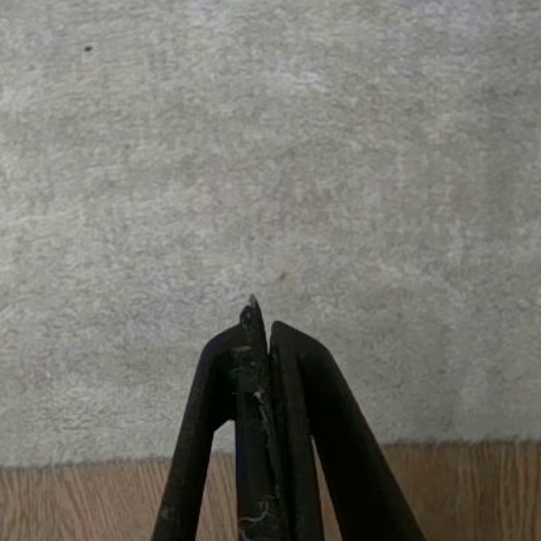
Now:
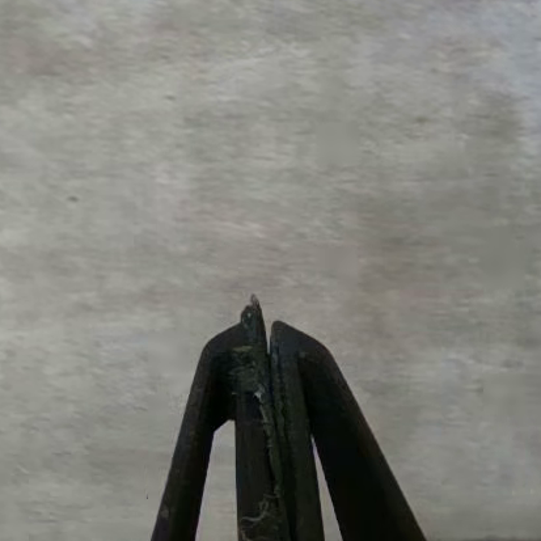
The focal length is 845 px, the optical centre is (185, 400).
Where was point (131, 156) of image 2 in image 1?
out of view
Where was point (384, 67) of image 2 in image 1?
out of view
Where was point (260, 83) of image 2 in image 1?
out of view
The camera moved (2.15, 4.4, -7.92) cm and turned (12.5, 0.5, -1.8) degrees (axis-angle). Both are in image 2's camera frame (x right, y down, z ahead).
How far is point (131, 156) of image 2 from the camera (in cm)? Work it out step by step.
Match in image 1: out of view, so can't triangulate
Depth by eye ~ 52.9 cm
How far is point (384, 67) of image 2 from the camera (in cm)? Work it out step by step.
Match in image 1: out of view, so can't triangulate
Depth by eye ~ 51.2 cm
